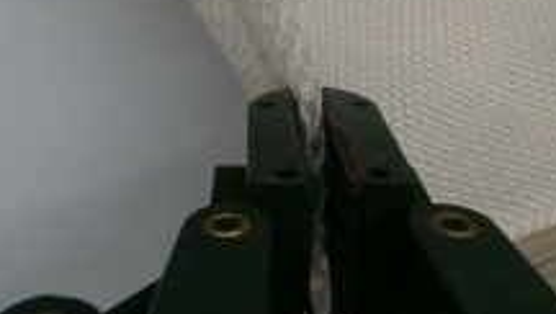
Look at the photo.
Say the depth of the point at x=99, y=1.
7 in
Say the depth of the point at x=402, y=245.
3 in
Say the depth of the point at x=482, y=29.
7 in
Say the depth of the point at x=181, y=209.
6 in
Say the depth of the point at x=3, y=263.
6 in
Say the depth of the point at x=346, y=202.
3 in
